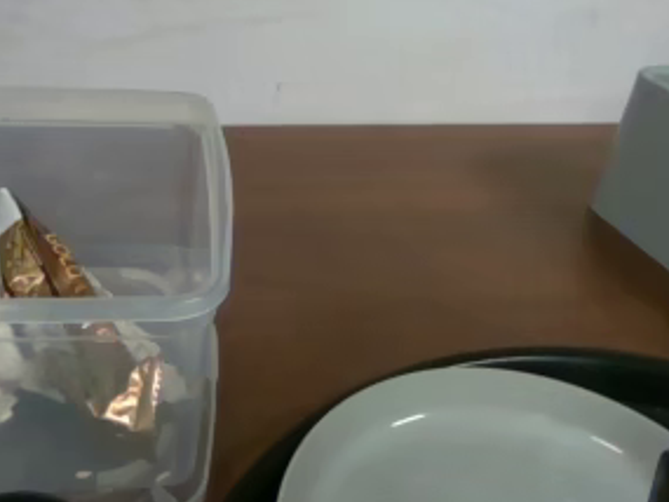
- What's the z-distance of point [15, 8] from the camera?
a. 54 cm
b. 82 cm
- a. 54 cm
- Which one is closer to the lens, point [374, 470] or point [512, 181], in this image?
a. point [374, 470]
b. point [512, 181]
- a. point [374, 470]
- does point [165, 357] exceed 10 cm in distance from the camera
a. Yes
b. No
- a. Yes
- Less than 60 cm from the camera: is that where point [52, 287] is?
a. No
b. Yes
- b. Yes
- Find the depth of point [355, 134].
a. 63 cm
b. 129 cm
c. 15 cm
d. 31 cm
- a. 63 cm
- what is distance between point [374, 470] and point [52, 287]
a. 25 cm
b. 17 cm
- b. 17 cm
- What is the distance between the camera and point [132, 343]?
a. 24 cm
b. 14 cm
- a. 24 cm
